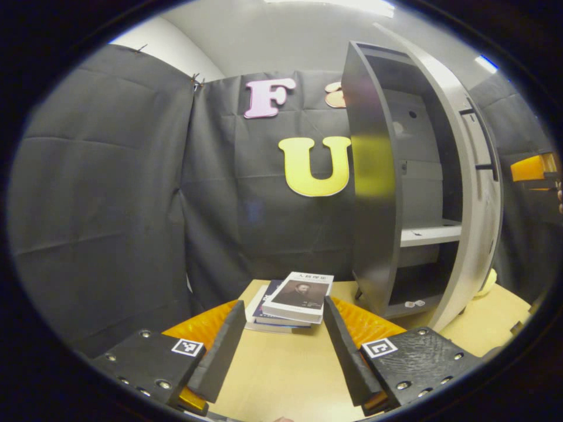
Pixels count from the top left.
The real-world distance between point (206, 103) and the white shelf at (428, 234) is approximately 130.4 cm.
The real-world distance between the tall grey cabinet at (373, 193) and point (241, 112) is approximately 87.3 cm.
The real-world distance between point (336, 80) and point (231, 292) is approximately 160.8 cm.
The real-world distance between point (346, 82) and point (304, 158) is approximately 46.8 cm.
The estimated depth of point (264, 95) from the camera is 91.0 cm.
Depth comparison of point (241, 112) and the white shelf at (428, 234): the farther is point (241, 112).
